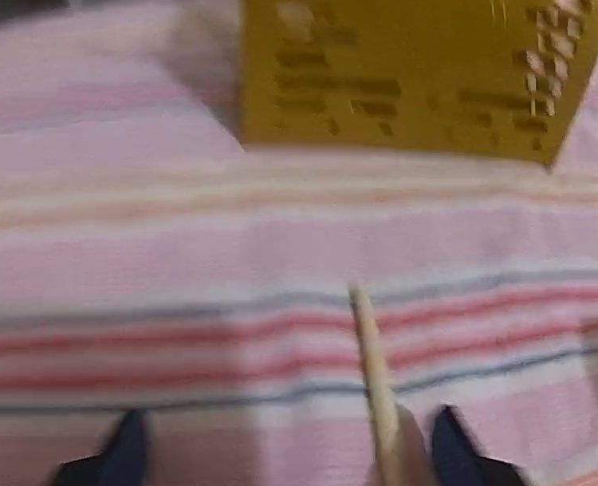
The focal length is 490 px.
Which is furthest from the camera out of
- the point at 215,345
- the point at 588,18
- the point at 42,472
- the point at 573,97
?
the point at 573,97

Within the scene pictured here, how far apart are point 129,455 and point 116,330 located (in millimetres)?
57

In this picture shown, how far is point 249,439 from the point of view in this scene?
122 mm

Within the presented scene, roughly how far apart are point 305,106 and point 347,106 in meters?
0.02

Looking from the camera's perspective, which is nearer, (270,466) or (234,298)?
(270,466)

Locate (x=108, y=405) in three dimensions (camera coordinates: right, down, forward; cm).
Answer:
(-5.3, 4.4, 12.5)

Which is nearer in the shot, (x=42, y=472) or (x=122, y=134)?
(x=42, y=472)

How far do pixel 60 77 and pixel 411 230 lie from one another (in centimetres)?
20.6

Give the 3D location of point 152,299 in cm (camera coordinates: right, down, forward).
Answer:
(-4.6, 1.7, 15.0)

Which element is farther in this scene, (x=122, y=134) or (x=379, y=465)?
(x=122, y=134)

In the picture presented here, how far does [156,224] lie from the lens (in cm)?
17.2

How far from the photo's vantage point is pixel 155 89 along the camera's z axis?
0.771 ft

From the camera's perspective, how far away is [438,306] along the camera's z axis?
0.504 ft

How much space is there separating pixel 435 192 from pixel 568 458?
113 mm

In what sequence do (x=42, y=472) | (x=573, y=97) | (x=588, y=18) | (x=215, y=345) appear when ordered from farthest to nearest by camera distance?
(x=573, y=97)
(x=588, y=18)
(x=215, y=345)
(x=42, y=472)

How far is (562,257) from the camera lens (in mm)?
172

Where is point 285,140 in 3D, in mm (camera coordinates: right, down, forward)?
(-5, -44, 208)

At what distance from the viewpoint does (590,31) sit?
16.6cm

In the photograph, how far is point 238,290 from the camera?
0.15 m

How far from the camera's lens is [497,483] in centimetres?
7.9

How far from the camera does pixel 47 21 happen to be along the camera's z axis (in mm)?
299

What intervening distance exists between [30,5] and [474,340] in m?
1.58

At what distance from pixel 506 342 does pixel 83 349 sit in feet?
0.43
